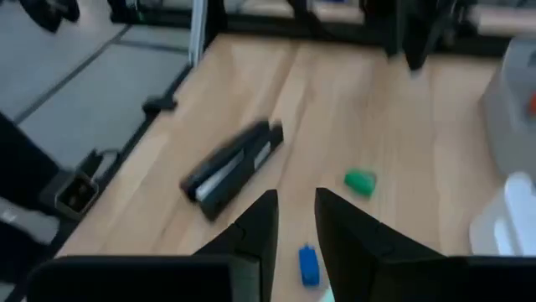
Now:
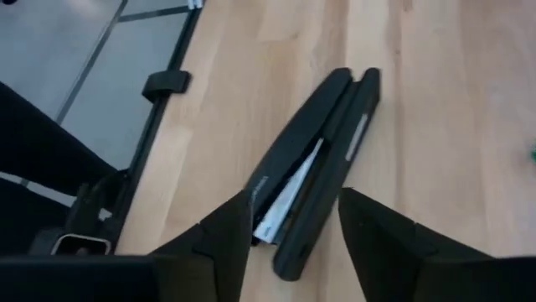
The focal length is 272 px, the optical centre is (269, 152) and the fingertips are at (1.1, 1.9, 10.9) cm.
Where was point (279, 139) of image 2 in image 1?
[220, 147]
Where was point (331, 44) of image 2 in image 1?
[270, 104]
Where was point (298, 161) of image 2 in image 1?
[227, 158]
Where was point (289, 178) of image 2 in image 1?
[220, 168]
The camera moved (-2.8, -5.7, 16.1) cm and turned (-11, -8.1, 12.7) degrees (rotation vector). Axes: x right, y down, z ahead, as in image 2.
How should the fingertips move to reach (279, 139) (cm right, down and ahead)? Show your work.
Same point in image 1: (220, 147)
Lens distortion: small
Corrected for the turn = (220, 147) rotated by (11, 8.1, -12.7) degrees = (253, 102)
Disparity in y = 102 − 139 = -37 px
Pixels from centre = 102 − 152 = -50 px
Depth = (focal length × move down − pixels from centre × move ahead) / disparity = (272 × (-5.7) − (-50) × 16.1) / (-37) = (-1550.4 − (-805)) / (-37) = -745.4 / (-37) = 20.1 cm
Right of the camera = (x − centre x) × depth / focal length = (279 − 269) × 20.1 / 272 = 0.7 cm
Down from the camera = (y − centre y) × depth / focal length = (139 − 152) × 20.1 / 272 = -1.0 cm
Offset = (right, down, depth) − fingertips = (0.7, -1.0, 20.1) − (1.1, 1.9, 10.9) = (-0.4, -2.9, 9.2) cm
Between the fingers? no
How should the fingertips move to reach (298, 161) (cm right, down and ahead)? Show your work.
Same point in image 1: (227, 158)
Lens distortion: small
Corrected for the turn = (227, 158) rotated by (11, 8.1, -12.7) degrees = (262, 111)
Disparity in y = 111 − 161 = -50 px
Pixels from centre = 111 − 152 = -41 px
Depth = (focal length × move down − pixels from centre × move ahead) / disparity = (272 × (-5.7) − (-41) × 16.1) / (-50) = (-1550.4 − (-660.1)) / (-50) = -890.3 / (-50) = 17.8 cm
Right of the camera = (x − centre x) × depth / focal length = (298 − 269) × 17.8 / 272 = 1.9 cm
Down from the camera = (y − centre y) × depth / focal length = (161 − 152) × 17.8 / 272 = 0.6 cm
Offset = (right, down, depth) − fingertips = (1.9, 0.6, 17.8) − (1.1, 1.9, 10.9) = (0.8, -1.3, 6.9) cm
Between the fingers? no
